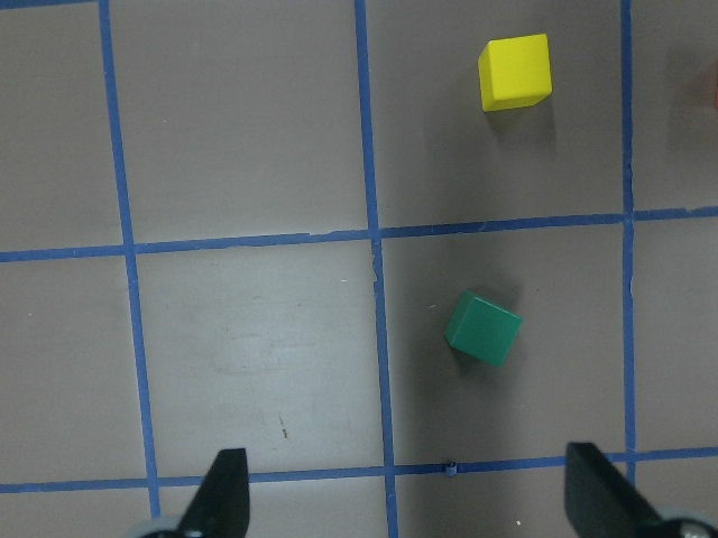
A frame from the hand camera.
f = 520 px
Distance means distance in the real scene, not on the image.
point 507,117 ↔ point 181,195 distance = 0.317 metres
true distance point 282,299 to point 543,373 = 0.265 metres
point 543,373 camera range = 0.509 metres
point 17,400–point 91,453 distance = 0.091 metres
